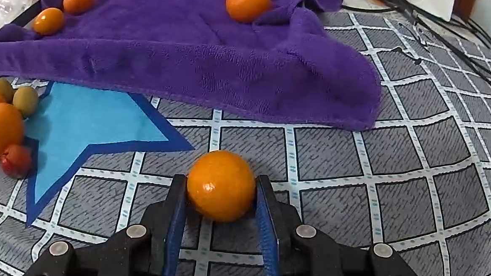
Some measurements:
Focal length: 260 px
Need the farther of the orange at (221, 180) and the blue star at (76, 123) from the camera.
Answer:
The blue star is the more distant one.
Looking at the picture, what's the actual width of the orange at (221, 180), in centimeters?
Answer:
3.0 centimetres or so.
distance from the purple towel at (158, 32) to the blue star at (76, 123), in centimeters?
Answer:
It's about 10.7 centimetres.
